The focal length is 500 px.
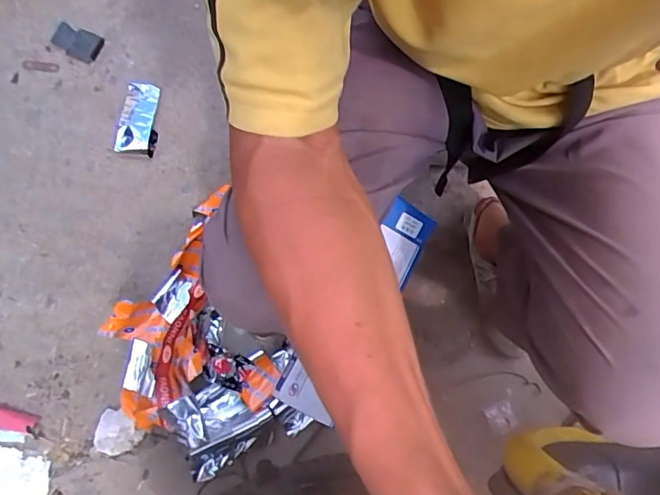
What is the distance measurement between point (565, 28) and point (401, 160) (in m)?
0.169

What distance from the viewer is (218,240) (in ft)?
1.259

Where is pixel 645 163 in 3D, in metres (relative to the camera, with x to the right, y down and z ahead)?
(0.306, -0.081, 0.480)

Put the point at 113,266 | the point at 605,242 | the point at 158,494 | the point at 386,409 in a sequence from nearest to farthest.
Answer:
the point at 386,409, the point at 605,242, the point at 158,494, the point at 113,266

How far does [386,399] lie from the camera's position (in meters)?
0.242

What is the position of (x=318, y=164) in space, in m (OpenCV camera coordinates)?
(-0.007, -0.051, 0.308)

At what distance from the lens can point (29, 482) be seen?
75.4 cm

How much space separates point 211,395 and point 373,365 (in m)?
0.603

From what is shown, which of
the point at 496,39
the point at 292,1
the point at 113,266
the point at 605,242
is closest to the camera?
the point at 292,1

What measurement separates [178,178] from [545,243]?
0.624 meters

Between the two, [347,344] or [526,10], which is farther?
[526,10]

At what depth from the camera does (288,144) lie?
306 mm

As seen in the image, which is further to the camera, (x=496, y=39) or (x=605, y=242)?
(x=605, y=242)

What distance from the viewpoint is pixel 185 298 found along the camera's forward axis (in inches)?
31.95

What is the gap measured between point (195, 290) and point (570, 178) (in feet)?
1.883

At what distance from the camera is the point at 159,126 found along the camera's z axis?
2.940 ft

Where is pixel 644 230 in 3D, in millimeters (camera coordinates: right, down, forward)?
(291, -16, 459)

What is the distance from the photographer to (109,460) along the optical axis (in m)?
0.785

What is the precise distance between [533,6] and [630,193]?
25.9 centimetres

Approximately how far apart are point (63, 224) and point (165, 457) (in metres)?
0.424

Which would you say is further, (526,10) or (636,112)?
(636,112)

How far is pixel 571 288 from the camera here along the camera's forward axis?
1.554 feet

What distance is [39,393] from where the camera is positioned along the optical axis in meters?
0.797
